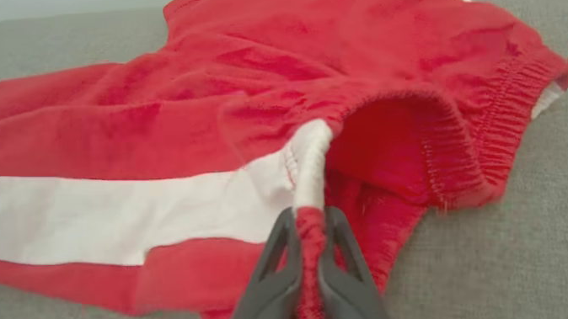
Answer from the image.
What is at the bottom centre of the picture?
Dark gripper fingers
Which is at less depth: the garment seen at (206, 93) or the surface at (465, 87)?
The surface at (465, 87) is closer to the camera.
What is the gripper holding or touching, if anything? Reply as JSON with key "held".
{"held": "red and white fabric"}
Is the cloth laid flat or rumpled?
It is rumpled, with folds and creases.
